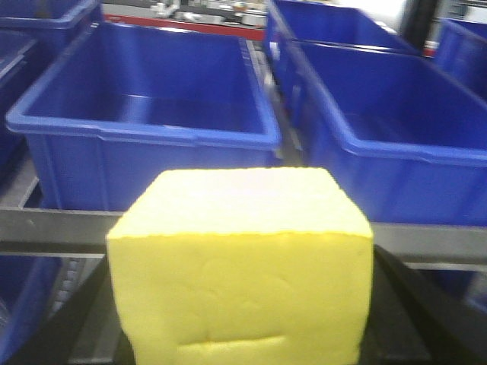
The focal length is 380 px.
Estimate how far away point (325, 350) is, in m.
0.09
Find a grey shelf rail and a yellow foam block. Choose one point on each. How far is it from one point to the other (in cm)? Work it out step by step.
Grey shelf rail: at (45, 228), depth ≈ 58.1 cm
Yellow foam block: at (242, 252), depth ≈ 7.9 cm
Offset in the image plane ≈ 31.0 cm
Depth offset = 58.1 − 7.9 = 50.2 cm
Distance = √(offset in the image plane² + depth offset²) = √(31.0² + 50.2²) = 59.0 cm
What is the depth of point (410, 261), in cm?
66.9
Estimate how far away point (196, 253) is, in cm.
7.9
